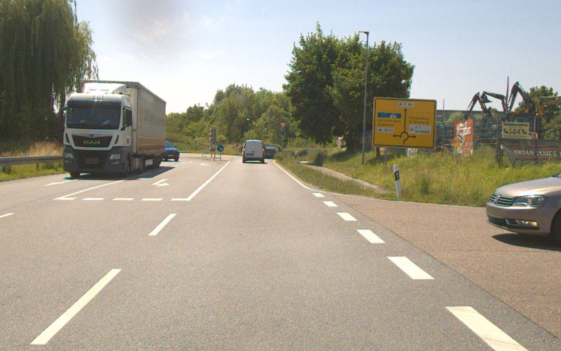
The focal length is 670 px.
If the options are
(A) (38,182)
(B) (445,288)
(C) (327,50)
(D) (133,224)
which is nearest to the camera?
(B) (445,288)

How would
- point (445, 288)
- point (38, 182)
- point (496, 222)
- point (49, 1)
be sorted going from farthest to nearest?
point (49, 1) > point (38, 182) > point (496, 222) > point (445, 288)

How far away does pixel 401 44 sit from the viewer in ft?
152

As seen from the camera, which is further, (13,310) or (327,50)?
(327,50)

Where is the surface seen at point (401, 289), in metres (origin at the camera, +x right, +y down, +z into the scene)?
(1.28, 1.14, 7.08)

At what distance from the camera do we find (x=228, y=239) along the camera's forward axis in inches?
417

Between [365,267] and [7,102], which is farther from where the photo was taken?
[7,102]

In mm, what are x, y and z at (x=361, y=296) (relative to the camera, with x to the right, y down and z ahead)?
(817, 1149, 6746)

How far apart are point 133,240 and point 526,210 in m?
6.02

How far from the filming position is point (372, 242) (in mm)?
10422

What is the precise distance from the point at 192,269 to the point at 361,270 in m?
2.04

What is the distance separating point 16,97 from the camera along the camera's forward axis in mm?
50741

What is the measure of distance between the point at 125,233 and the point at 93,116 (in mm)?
19629

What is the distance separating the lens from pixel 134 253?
9200 millimetres

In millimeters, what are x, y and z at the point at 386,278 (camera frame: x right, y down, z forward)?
(1196, 1108, 7605)

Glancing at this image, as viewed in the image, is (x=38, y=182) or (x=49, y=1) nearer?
(x=38, y=182)

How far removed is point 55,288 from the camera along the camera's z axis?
7071mm

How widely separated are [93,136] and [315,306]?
22691 millimetres

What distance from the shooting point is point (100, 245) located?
9.75 m

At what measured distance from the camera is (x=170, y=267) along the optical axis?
823 cm

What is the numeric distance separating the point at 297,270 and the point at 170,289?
1.75 meters

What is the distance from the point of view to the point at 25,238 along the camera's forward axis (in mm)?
10394

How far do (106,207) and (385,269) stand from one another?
335 inches
